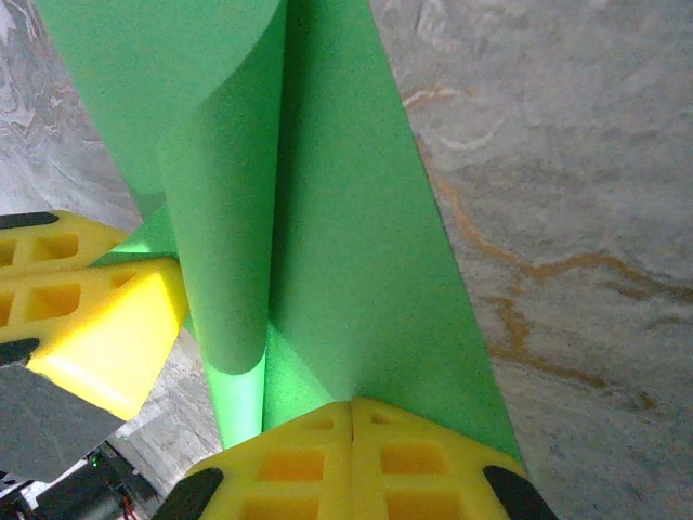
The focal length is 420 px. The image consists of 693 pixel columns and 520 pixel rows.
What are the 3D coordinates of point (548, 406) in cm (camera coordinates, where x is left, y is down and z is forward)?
(-2.9, 2.1, 6.1)

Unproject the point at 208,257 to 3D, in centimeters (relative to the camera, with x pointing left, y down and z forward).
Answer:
(2.6, -0.1, 7.9)

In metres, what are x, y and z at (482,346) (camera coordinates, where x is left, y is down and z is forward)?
(-0.020, 0.013, 0.064)

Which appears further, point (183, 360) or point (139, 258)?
point (183, 360)

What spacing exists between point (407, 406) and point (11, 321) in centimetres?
8.6

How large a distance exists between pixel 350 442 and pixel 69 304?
7.7 centimetres

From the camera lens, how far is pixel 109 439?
0.399 meters

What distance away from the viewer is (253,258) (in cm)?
8.2

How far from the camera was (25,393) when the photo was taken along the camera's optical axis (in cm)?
8.9

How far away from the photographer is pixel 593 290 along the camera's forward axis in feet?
0.164

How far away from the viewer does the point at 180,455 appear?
0.749 ft

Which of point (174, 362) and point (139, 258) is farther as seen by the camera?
point (174, 362)

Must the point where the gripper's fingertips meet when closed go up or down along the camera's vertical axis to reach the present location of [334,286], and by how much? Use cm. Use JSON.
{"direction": "up", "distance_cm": 3.0}

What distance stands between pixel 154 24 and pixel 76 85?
0.055 m

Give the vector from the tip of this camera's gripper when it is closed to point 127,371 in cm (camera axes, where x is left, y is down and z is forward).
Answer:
(5.5, -0.8, 1.0)

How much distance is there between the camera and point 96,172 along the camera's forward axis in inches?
5.66

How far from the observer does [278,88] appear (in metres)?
0.067

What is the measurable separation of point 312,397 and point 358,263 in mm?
45

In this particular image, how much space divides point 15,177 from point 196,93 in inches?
8.09

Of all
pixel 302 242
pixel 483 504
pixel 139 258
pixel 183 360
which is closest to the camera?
pixel 483 504

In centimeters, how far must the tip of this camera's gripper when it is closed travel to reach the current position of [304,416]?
1.6

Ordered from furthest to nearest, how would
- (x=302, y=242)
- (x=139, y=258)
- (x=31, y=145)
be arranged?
1. (x=31, y=145)
2. (x=139, y=258)
3. (x=302, y=242)

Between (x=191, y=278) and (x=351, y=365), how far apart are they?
38 millimetres

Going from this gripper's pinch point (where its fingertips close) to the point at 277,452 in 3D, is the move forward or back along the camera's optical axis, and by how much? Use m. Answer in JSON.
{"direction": "back", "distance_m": 0.023}

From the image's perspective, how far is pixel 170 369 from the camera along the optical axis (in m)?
0.178

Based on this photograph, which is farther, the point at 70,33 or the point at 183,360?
the point at 183,360

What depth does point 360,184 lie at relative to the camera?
6.7 centimetres
